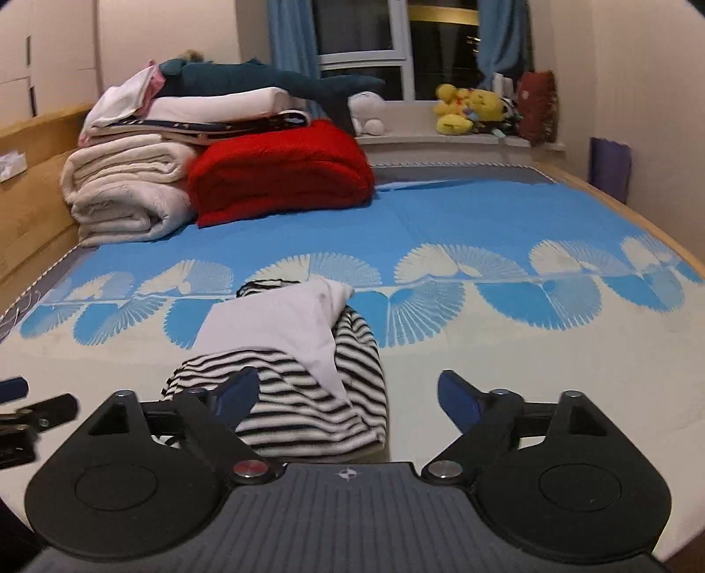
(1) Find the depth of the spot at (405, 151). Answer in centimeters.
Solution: 135.4 cm
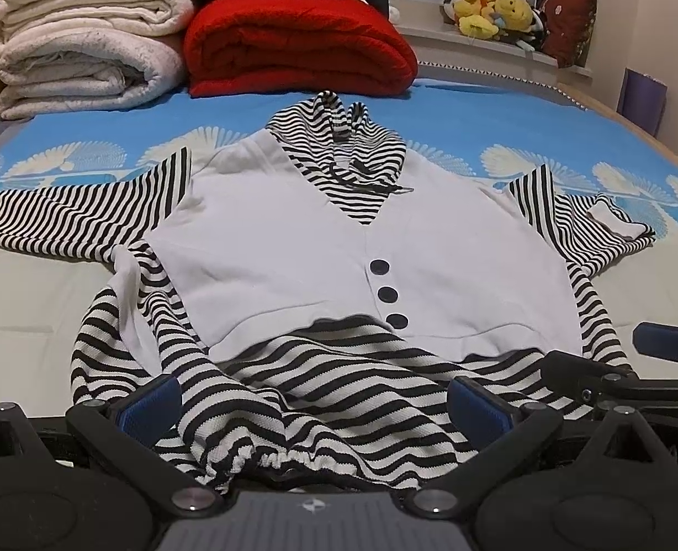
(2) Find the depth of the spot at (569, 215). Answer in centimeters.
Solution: 56.1 cm
